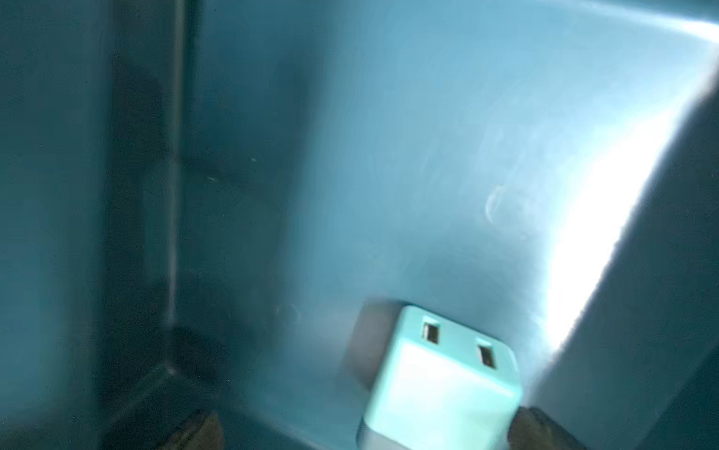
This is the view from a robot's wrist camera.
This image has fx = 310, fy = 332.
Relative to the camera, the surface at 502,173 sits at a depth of 0.10 m.
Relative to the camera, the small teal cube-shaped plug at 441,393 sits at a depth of 0.09 m.
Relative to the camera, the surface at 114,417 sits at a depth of 0.13 m.
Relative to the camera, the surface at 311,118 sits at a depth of 0.11 m.
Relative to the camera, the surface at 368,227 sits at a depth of 0.11 m.
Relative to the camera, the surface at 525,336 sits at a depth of 0.11 m.
